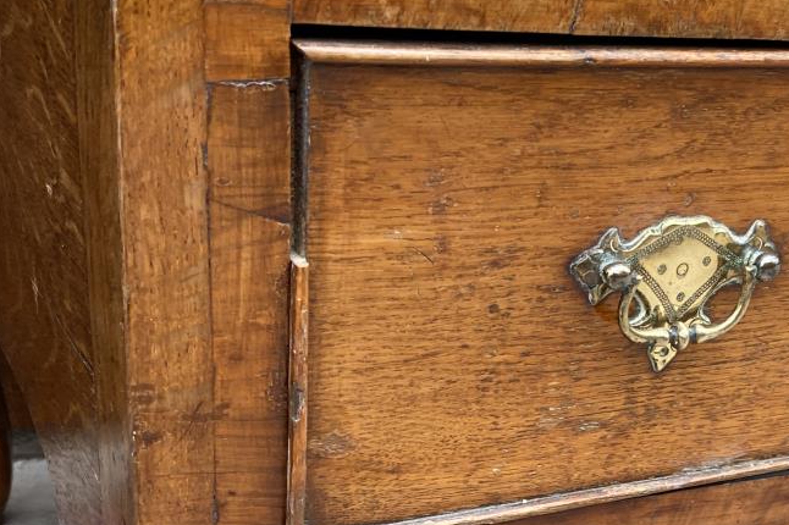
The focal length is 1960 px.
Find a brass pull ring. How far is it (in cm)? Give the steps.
Position in the image: (676, 278)
Endpoints: (586, 296), (778, 260)
Apparent span = √((778 - 586)² + (296 - 260)²) = 195 px
Real span ≈ 9.0 cm
Depth = focal length · real span / apparent span = 1960 · 9.0 / 195 = 90.5 cm
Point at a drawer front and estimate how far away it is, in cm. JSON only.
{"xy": [539, 189], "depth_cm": 84.8}
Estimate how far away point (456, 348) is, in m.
0.865
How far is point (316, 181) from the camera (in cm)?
80.0
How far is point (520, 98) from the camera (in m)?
0.823
